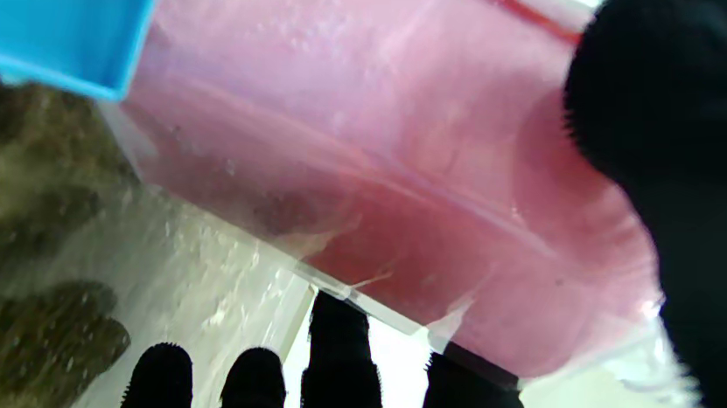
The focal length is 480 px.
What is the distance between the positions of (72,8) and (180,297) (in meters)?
0.131

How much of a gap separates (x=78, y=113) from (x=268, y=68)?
0.045m

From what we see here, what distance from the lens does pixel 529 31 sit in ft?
0.282

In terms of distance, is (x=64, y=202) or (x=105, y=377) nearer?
(x=64, y=202)

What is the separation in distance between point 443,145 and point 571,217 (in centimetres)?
2.3

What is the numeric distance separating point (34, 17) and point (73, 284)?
0.071 m

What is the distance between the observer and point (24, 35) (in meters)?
0.062

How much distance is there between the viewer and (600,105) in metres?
0.068

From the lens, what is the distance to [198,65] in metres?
0.080

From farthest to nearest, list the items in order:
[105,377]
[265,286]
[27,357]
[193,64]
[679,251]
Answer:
[265,286] → [105,377] → [27,357] → [193,64] → [679,251]

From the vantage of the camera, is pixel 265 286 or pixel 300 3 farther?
pixel 265 286

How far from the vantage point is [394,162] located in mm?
77

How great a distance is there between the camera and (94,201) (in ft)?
0.360

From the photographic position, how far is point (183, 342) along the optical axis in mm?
193

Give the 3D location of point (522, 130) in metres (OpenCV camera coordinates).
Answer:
(0.026, -0.012, 0.081)

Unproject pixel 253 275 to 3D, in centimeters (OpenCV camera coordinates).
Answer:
(-6.4, 4.1, 27.0)

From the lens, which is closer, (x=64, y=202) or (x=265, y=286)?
(x=64, y=202)

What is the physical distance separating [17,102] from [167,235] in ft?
0.245

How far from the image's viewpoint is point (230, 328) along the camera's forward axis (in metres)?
0.259

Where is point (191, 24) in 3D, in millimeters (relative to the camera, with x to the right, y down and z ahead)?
(-28, -29, 79)

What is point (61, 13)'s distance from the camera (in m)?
0.065

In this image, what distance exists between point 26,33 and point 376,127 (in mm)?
50

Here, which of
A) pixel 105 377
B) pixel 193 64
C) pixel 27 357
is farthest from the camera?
pixel 105 377
